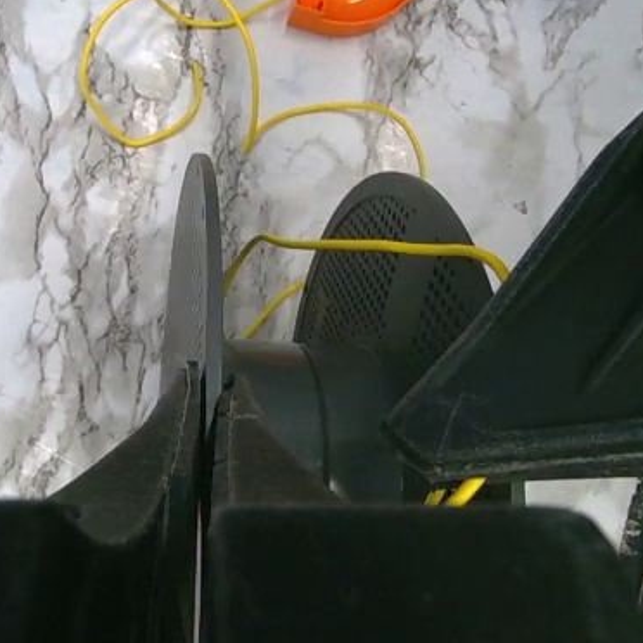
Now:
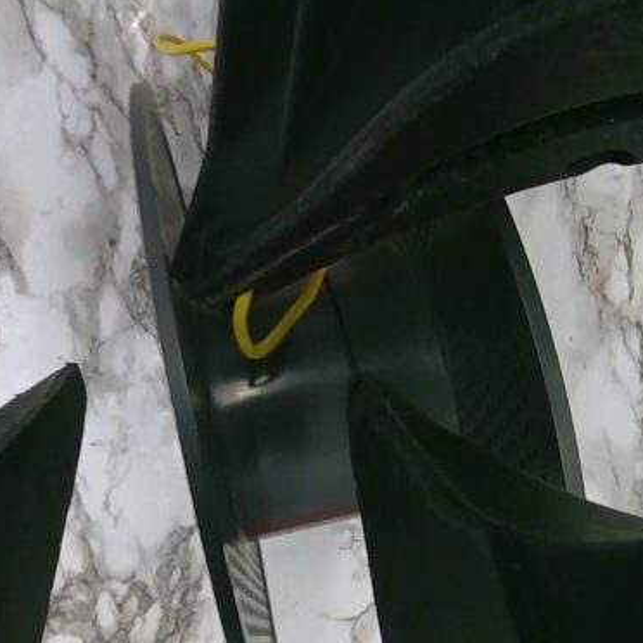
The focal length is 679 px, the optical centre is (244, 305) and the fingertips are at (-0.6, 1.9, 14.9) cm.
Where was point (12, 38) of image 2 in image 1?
[18, 244]
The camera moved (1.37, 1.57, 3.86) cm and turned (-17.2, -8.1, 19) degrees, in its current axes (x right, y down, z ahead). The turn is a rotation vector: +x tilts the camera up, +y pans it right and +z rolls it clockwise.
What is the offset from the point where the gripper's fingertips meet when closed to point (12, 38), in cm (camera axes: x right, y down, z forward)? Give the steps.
Same point in image 1: (18, 244)
Lens distortion: small
Corrected for the turn = (18, 244) rotated by (17.2, 8.1, -19) degrees = (68, 102)
Disparity in y = 102 - 38 = 64 px
Pixels from centre = 102 - 305 = -203 px
Depth = (focal length * move down - pixels from centre * move ahead) / disparity = (679 * 1.57 - (-203) * 3.86) / 64 = (1066.03 - (-783.58)) / 64 = 1849.61 / 64 = 28.9 cm
Right of the camera ≈ -10.0 cm
Down from the camera ≈ -11.5 cm
Offset = (right, down, depth) - fingertips = (-10.0, -11.5, 28.9) - (-0.6, 1.9, 14.9) = (-9.4, -13.4, 14.0) cm
If I closed now, would that point be between the fingertips? no
